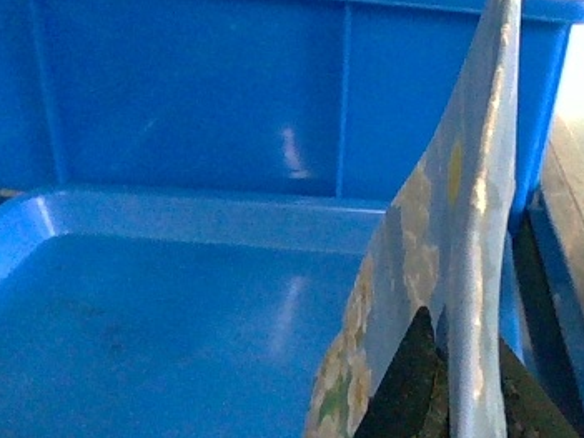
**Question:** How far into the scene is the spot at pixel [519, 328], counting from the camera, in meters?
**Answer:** 0.359 m

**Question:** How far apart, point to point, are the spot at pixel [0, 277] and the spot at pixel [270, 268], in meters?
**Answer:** 0.155 m

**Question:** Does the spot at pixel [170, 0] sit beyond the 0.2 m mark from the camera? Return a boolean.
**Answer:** true

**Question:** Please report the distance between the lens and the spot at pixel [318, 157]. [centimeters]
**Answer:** 43.0 cm

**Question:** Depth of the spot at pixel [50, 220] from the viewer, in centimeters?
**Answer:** 46.1 cm

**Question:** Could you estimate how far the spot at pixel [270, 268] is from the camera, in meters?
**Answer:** 0.425 m

